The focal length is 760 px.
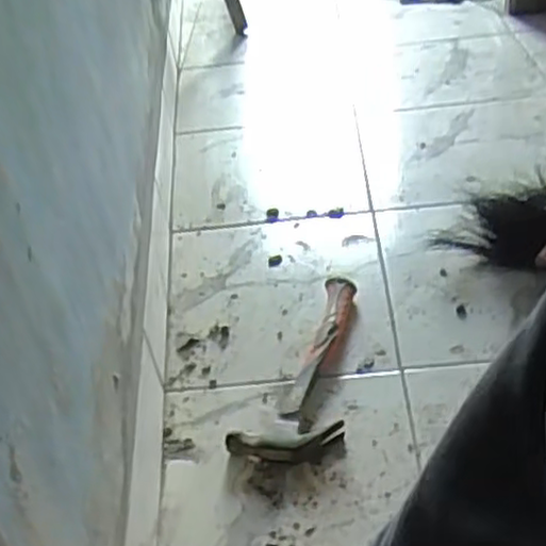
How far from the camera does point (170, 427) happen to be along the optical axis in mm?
873

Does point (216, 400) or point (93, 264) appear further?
point (216, 400)

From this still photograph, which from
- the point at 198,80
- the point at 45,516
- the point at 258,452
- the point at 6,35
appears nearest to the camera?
the point at 45,516

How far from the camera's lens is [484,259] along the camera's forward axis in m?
1.059

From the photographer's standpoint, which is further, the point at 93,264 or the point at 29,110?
the point at 93,264

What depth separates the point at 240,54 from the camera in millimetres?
2029

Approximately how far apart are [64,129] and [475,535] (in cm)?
59.4

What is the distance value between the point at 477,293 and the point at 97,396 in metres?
0.578

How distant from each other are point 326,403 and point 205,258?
1.286 feet

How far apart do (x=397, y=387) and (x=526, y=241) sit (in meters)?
0.330

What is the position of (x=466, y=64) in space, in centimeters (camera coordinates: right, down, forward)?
(42.3, -44.1, 172.8)

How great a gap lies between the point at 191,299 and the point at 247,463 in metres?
0.344

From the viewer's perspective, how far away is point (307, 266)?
44.34 inches

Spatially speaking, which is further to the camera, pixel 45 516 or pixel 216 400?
pixel 216 400

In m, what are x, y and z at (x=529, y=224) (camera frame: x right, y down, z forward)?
(0.363, -0.065, 1.083)

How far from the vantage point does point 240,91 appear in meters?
1.826

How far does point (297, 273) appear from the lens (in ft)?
3.656

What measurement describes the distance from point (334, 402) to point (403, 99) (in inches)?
36.32

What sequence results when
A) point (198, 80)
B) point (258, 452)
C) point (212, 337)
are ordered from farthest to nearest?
point (198, 80), point (212, 337), point (258, 452)

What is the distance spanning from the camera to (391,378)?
0.891 metres

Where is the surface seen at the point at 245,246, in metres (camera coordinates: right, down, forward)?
(-0.041, -0.036, 1.201)

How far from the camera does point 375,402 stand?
0.858m

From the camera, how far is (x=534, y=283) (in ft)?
3.317
